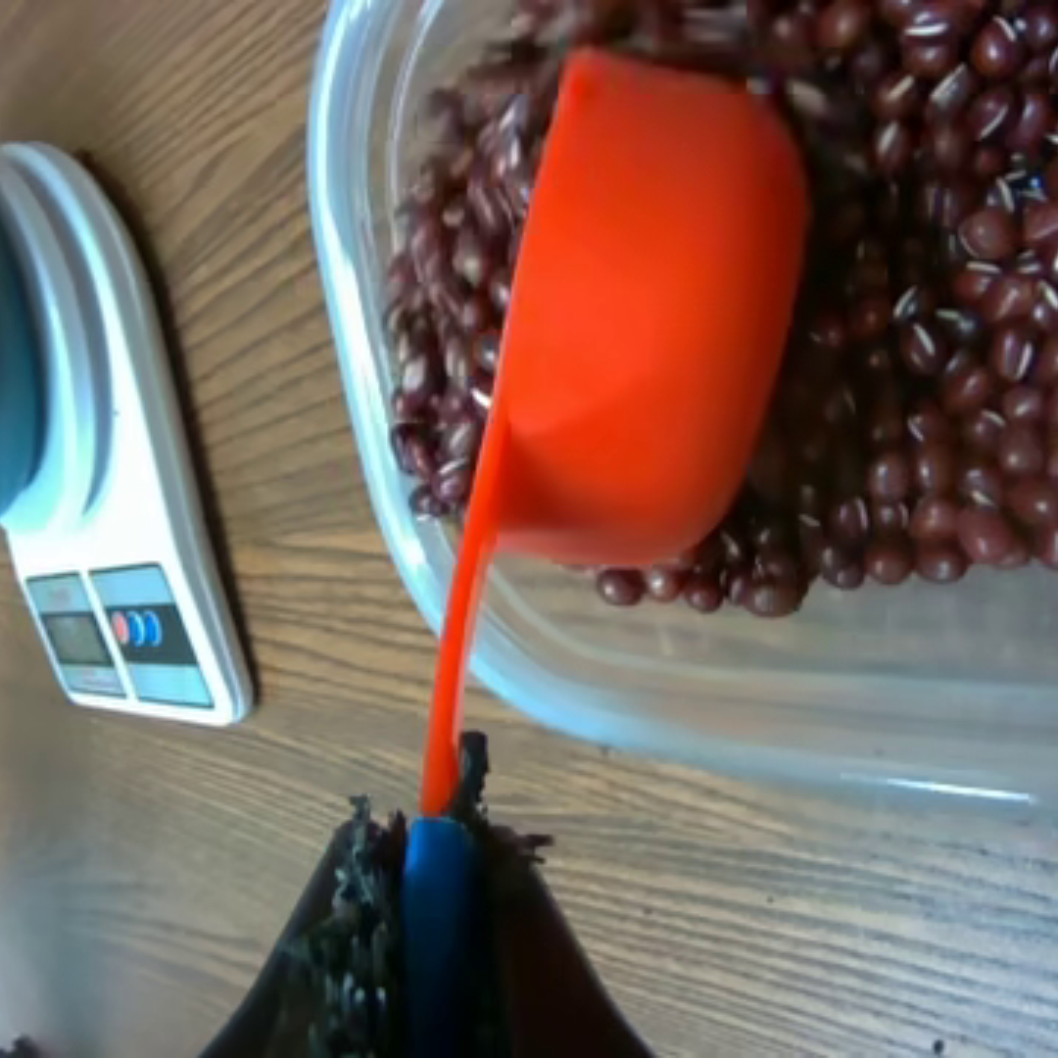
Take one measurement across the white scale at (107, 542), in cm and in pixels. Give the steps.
True span ≈ 21.4 cm
Edge pixels: (8, 144), (155, 716)
Span in the image = √((155 − 8)² + (716 − 144)²) = 591 px
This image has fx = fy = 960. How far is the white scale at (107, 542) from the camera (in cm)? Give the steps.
Depth = focal length × true span / span in the image = 960 × 21.4 / 591 = 34.8 cm
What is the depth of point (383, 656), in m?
0.28
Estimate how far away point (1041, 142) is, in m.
0.12
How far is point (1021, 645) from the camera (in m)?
0.15
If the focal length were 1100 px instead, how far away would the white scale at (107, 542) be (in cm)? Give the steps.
Depth = focal length × true span / span in the image = 1100 × 21.4 / 591 = 39.8 cm
